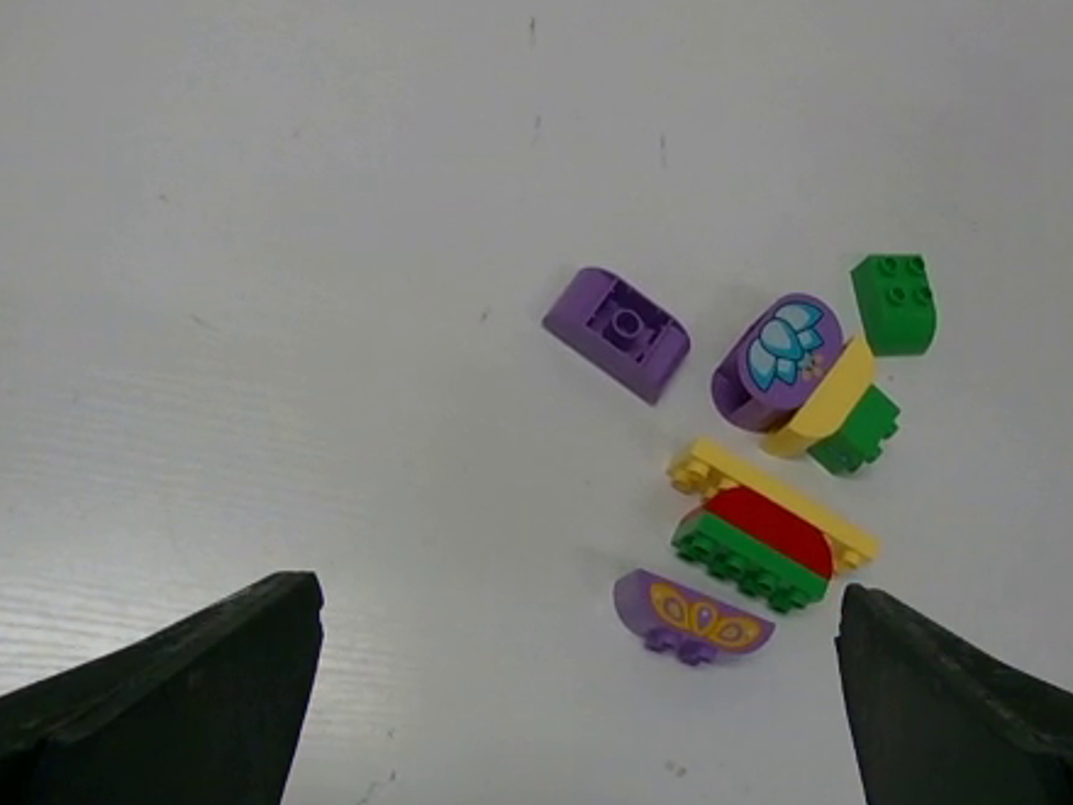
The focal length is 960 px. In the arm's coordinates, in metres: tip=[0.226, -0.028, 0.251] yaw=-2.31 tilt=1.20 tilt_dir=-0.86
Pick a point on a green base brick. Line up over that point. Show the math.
Green base brick: at (747, 564)
Where the gripper would land: (405, 711)
Error right in the picture ≈ 0.132 m
Error up in the picture ≈ 0.063 m
Picture right, in the arm's axes = (cos(yaw), sin(yaw)) = (cos(-2.31), sin(-2.31)) = (-0.674, -0.739)
Picture up, in the arm's axes = (-sin(yaw), cos(yaw)) = (0.739, -0.674)
Move = error right × picture right + error up × picture up = 0.132 × (-0.674, -0.739) + 0.063 × (0.739, -0.674) = (-0.042, -0.140) m
New position = tip + move = (0.226, -0.028) + (-0.042, -0.140) = (0.184, -0.168) m
Length of the move = √((-0.042)² + (-0.140)²) = 0.146 m
Lined up before the move (within 0.02 m)? 0.146 ≥ 0.02, so no
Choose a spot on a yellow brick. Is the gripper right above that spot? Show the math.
Yellow brick: at (827, 396)
Where the gripper would land: (405, 711)
Error right in the picture ≈ 0.172 m
Error up in the picture ≈ 0.142 m
Picture right, in the arm's axes = (cos(yaw), sin(yaw)) = (cos(-2.31), sin(-2.31)) = (-0.674, -0.739)
Picture up, in the arm's axes = (-sin(yaw), cos(yaw)) = (0.739, -0.674)
Move = error right × picture right + error up × picture up = 0.172 × (-0.674, -0.739) + 0.142 × (0.739, -0.674) = (-0.011, -0.223) m
New position = tip + move = (0.226, -0.028) + (-0.011, -0.223) = (0.215, -0.251) m
Length of the move = √((-0.011)² + (-0.223)²) = 0.223 m
Lined up (within 0.02 m)? 0.223 ≥ 0.02, so no
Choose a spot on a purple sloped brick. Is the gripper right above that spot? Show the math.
Purple sloped brick: at (618, 332)
Where the gripper would land: (405, 711)
Error right in the picture ≈ 0.076 m
Error up in the picture ≈ 0.163 m
Picture right, in the arm's axes = (cos(yaw), sin(yaw)) = (cos(-2.31), sin(-2.31)) = (-0.674, -0.739)
Picture up, in the arm's axes = (-sin(yaw), cos(yaw)) = (0.739, -0.674)
Move = error right × picture right + error up × picture up = 0.076 × (-0.674, -0.739) + 0.163 × (0.739, -0.674) = (0.069, -0.166) m
New position = tip + move = (0.226, -0.028) + (0.069, -0.166) = (0.295, -0.194) m
Length of the move = √(0.069² + (-0.166)²) = 0.180 m
Lined up (within 0.02 m)? 0.180 ≥ 0.02, so no
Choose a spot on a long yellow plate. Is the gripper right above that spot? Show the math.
Long yellow plate: at (710, 469)
Where the gripper would land: (405, 711)
Error right in the picture ≈ 0.118 m
Error up in the picture ≈ 0.104 m
Picture right, in the arm's axes = (cos(yaw), sin(yaw)) = (cos(-2.31), sin(-2.31)) = (-0.674, -0.739)
Picture up, in the arm's axes = (-sin(yaw), cos(yaw)) = (0.739, -0.674)
Move = error right × picture right + error up × picture up = 0.118 × (-0.674, -0.739) + 0.104 × (0.739, -0.674) = (-0.003, -0.157) m
New position = tip + move = (0.226, -0.028) + (-0.003, -0.157) = (0.223, -0.185) m
Length of the move = √((-0.003)² + (-0.157)²) = 0.157 m
Lined up (within 0.02 m)? 0.157 ≥ 0.02, so no
